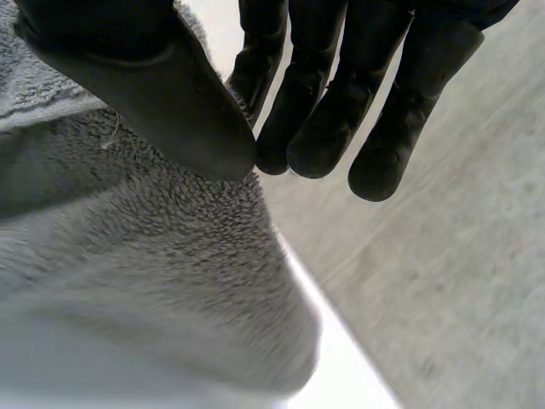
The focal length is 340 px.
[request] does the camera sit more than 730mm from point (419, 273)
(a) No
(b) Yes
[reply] a
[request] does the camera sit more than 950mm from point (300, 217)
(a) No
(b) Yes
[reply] a
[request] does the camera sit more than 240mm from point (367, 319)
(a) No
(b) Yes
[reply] b
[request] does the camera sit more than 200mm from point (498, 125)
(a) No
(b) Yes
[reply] b
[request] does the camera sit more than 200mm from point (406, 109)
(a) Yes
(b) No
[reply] b
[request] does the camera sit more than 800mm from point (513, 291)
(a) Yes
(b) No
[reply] b
